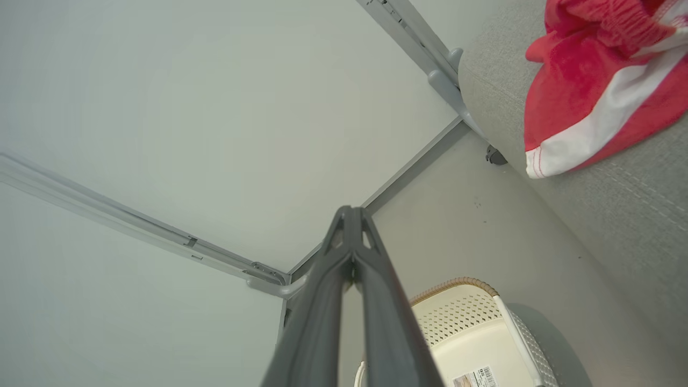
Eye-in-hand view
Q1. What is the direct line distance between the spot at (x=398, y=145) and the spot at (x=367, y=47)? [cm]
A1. 29.7 centimeters

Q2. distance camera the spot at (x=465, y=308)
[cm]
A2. 50.5 centimeters

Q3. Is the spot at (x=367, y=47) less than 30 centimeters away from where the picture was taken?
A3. no

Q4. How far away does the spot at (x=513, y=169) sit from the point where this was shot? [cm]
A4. 65.9 centimeters

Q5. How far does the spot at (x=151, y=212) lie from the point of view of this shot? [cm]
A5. 98.2 centimeters

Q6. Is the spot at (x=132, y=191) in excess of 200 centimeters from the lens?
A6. no

